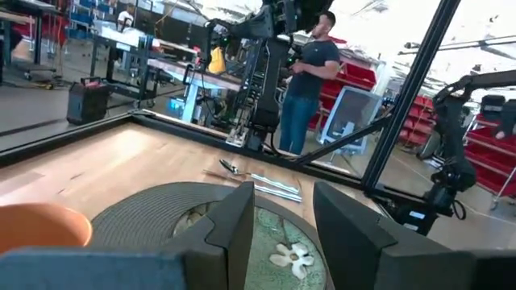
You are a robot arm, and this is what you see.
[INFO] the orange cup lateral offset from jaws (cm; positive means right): -18
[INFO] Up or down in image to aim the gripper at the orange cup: down
